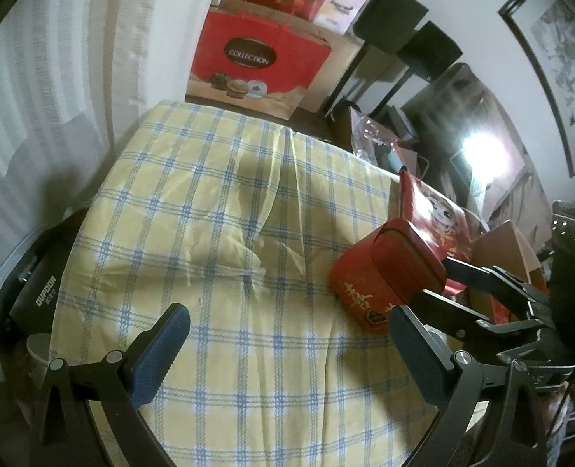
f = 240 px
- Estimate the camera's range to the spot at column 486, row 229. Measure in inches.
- 29.6 inches or so.
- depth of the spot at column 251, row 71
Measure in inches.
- Close to 18.0 inches.
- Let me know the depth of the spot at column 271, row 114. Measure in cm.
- Depth: 57.9 centimeters.
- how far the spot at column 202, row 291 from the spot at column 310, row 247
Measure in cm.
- Around 10.5 centimeters, point to point.
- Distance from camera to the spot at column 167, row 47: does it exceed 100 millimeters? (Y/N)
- Y.
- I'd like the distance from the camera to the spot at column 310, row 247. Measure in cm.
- 22.1 centimeters from the camera.
